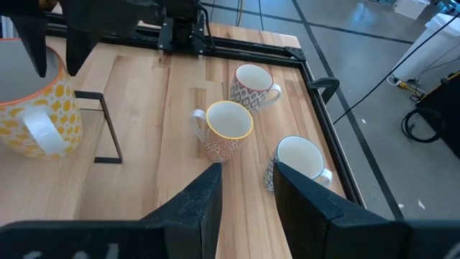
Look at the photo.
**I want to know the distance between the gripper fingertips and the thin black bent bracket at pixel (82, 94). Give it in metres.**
~0.271 m

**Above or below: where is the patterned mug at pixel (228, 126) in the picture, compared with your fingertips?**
Above

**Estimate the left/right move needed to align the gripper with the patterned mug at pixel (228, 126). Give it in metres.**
Left by 0.011 m

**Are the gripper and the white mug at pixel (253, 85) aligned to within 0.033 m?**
No

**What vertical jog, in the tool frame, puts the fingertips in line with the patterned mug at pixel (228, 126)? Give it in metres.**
Down by 0.089 m

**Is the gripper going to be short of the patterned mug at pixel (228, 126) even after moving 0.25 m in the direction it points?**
Yes

